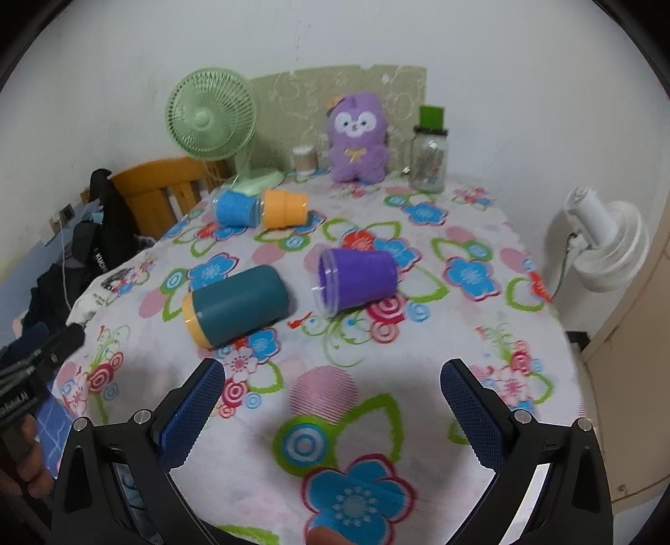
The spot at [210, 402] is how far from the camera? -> Roughly 8.9 cm from the viewpoint.
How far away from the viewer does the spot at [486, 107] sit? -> It's roughly 43.2 cm from the lens.
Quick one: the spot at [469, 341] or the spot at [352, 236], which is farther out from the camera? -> The spot at [352, 236] is deeper.
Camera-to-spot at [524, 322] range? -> 24.3 cm from the camera.
